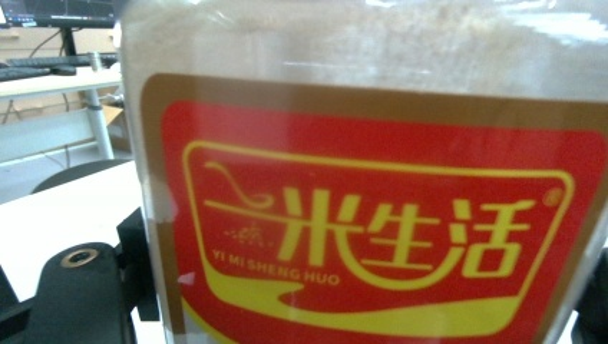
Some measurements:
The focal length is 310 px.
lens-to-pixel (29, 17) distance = 1215 millimeters.
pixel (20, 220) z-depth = 272 millimeters.
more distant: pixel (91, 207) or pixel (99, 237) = Pixel (91, 207).
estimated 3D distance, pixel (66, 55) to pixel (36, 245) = 1624 millimeters.
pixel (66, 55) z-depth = 1449 millimeters.
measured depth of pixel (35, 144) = 1336 millimeters.
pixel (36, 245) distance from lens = 243 millimeters.
